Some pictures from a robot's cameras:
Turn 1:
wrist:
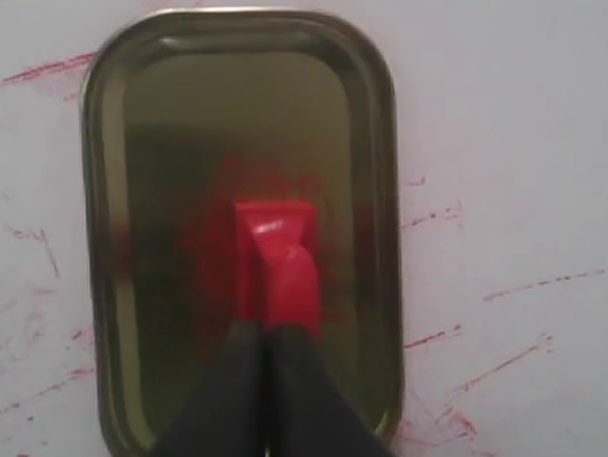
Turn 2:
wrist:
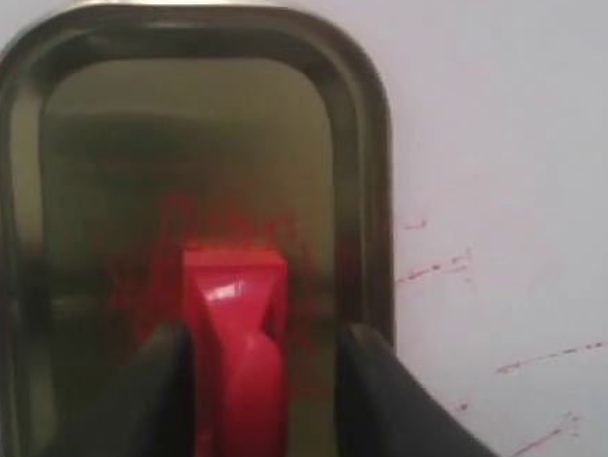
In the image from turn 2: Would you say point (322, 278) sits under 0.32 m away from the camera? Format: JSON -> {"estimate": true}
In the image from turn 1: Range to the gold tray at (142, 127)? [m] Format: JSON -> {"estimate_m": 0.197}
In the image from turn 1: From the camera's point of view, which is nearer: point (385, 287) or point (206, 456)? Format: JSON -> {"estimate": "point (206, 456)"}
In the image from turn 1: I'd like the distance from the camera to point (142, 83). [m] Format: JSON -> {"estimate_m": 0.197}
